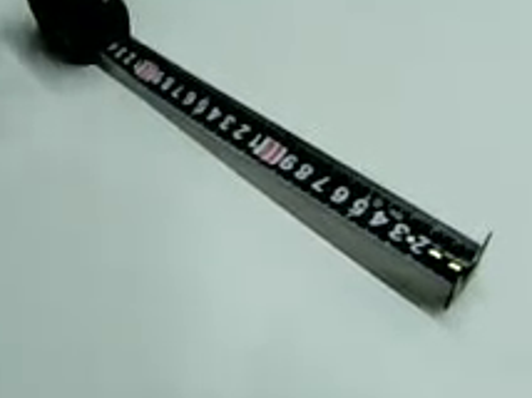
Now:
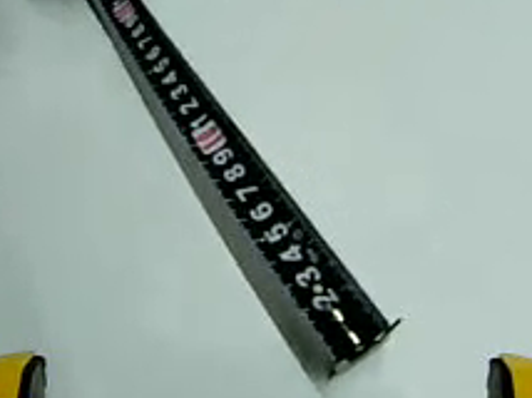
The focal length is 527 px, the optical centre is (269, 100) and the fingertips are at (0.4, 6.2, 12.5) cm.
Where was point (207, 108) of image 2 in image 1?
[260, 128]
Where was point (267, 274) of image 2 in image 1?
[360, 239]
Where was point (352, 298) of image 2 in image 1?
[442, 237]
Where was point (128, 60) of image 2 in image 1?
[165, 110]
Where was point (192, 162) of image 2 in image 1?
[262, 173]
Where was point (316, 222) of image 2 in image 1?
[392, 189]
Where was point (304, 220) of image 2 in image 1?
[380, 190]
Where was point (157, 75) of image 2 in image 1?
[201, 115]
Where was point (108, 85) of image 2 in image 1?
[149, 134]
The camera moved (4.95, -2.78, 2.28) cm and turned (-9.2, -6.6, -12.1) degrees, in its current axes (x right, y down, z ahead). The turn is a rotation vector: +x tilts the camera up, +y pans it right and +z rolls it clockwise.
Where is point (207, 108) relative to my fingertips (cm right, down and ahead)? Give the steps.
In image 1: (260, 128)
Lens distortion: small
Corrected for the turn = (260, 128) rotated by (9.2, 6.6, 12.1) degrees = (324, 48)
Parallax in x = 324 − 207 = 117 px
Pixels from centre = 324 − 269 = 55 px
Depth = (focal length × move right − pixels from centre × move ahead) ÷ parallax = (527 × 4.95 − 55 × 2.28) ÷ 117 = (2608.65 − 125.4) ÷ 117 = 2483.25 ÷ 117 = 21.2 cm
Right of the camera = (x − centre x) × depth ÷ focal length = (207 − 269) × 21.2 ÷ 527 = -2.5 cm
Down from the camera = (y − centre y) × depth ÷ focal length = (108 − 100) × 21.2 ÷ 527 = 0.3 cm
Offset = (right, down, depth) − fingertips = (-2.5, 0.3, 21.2) − (0.4, 6.2, 12.5) = (-2.9, -5.9, 8.7) cm
Would closing now pinch that exact spot? no
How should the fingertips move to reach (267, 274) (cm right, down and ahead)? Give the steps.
In image 1: (360, 239)
Lens distortion: small
Corrected for the turn = (360, 239) rotated by (9.2, 6.6, 12.1) degrees = (397, 176)
Parallax in x = 397 − 267 = 130 px
Pixels from centre = 397 − 269 = 128 px
Depth = (focal length × move right − pixels from centre × move ahead) ÷ parallax = (527 × 4.95 − 128 × 2.28) ÷ 130 = (2608.65 − 291.84) ÷ 130 = 2316.81 ÷ 130 = 17.8 cm
Right of the camera ≈ -0.1 cm
Down from the camera ≈ 6.1 cm
Offset = (right, down, depth) − fingertips = (-0.1, 6.1, 17.8) − (0.4, 6.2, 12.5) = (-0.5, -0.1, 5.3) cm
Would closing now pinch that exact spot? no
